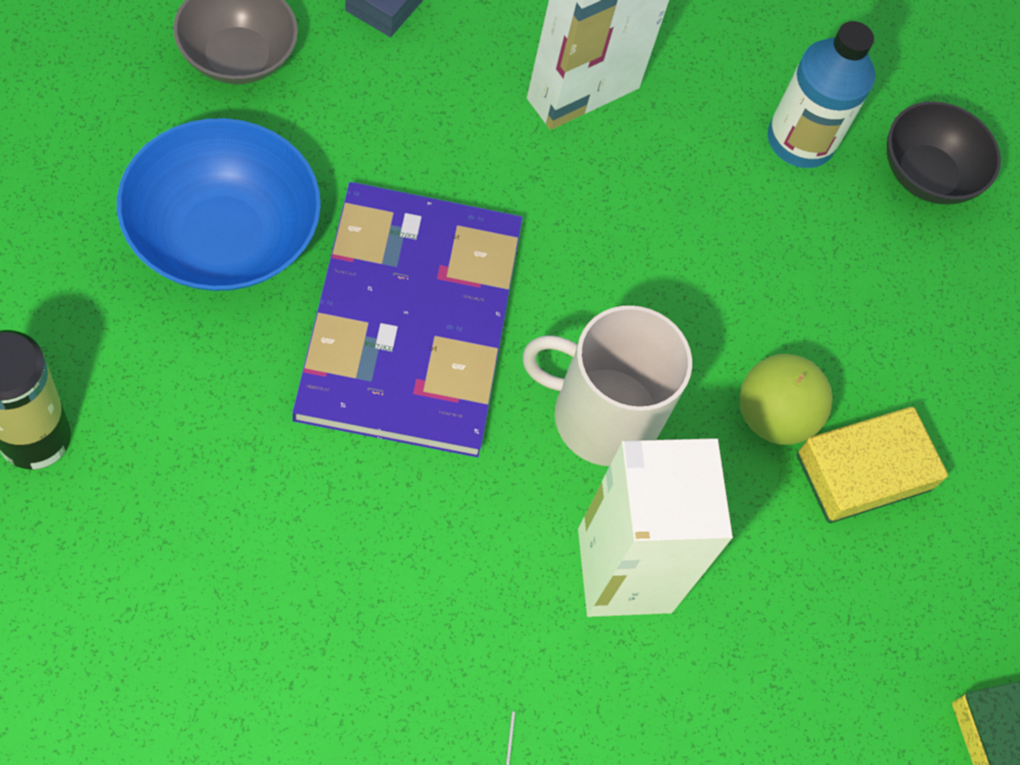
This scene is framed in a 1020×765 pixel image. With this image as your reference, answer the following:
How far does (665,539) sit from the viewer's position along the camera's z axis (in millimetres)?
943

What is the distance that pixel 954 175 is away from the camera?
1.31 meters

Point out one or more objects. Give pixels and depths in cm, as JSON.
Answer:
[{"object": "bottle", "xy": [824, 97], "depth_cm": 121.2}, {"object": "sponge", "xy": [871, 464], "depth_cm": 114.6}]

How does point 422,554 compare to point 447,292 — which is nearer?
point 422,554

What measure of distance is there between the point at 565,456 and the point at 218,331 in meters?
0.29

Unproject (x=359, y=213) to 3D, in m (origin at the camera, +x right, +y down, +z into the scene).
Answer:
(-0.125, -0.139, 1.203)

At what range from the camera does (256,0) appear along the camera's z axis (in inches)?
50.16

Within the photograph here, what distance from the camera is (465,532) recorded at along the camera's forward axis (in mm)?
1115

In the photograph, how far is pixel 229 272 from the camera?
1.18 m

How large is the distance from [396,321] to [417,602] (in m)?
0.23

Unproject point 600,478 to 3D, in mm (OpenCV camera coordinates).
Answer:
(71, 75, 1148)

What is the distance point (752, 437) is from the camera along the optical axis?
3.871 feet

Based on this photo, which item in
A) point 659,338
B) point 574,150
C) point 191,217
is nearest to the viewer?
point 659,338

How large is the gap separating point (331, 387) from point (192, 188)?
0.22 meters

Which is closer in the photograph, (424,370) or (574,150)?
(424,370)

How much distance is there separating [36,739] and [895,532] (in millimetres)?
666

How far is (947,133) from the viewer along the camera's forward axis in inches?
51.95

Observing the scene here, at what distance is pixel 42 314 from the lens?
1147 millimetres
